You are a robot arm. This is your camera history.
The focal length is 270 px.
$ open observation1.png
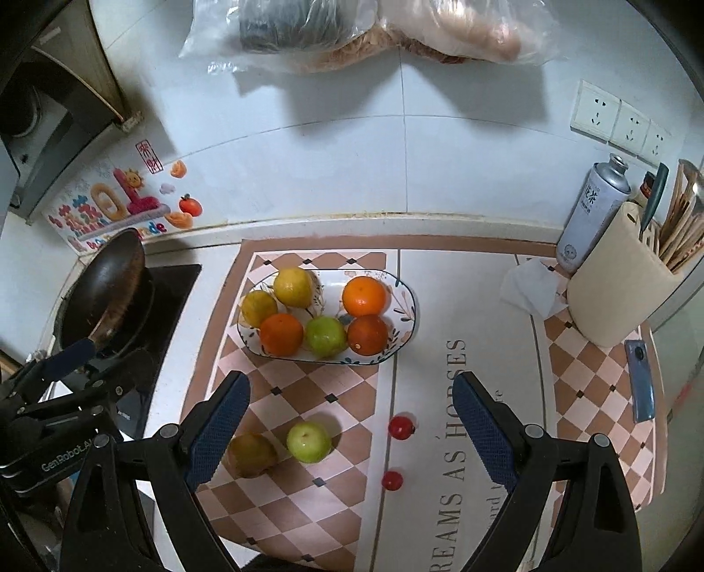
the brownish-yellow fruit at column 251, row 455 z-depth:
0.276 metres
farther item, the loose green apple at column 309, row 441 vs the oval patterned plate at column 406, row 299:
the oval patterned plate
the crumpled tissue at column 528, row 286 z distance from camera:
0.388 metres
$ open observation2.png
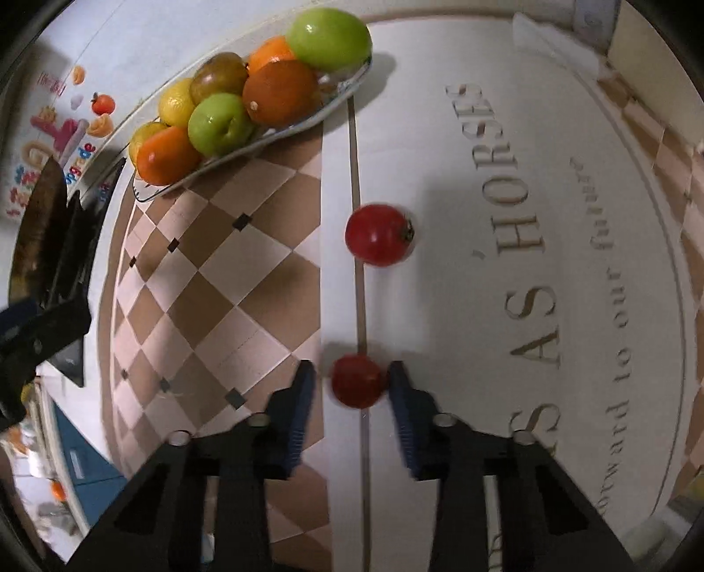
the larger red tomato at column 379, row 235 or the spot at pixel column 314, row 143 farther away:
the spot at pixel column 314, row 143
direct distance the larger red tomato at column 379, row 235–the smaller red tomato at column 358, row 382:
0.067 metres
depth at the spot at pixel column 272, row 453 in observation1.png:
0.295 metres
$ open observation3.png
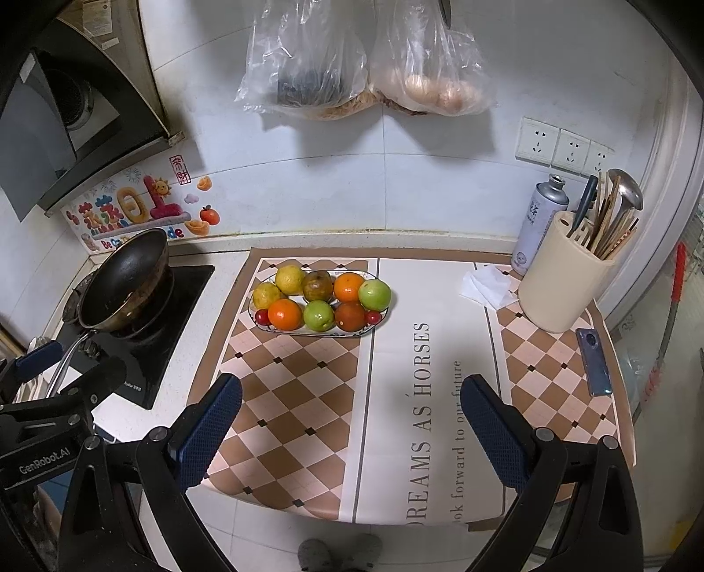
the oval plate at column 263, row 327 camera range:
0.497 metres
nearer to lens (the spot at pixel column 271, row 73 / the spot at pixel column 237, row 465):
the spot at pixel column 271, row 73
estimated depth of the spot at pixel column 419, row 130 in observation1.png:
0.329 metres
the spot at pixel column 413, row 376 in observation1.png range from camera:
0.359 metres
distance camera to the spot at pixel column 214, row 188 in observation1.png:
0.453 metres
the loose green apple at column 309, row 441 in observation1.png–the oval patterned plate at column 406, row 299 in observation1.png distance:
0.241 metres
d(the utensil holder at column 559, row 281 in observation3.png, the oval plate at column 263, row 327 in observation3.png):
0.555 metres
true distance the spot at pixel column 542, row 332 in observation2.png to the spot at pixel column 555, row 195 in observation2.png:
0.082 metres
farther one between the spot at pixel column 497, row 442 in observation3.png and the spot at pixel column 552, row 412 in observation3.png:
the spot at pixel column 552, row 412 in observation3.png
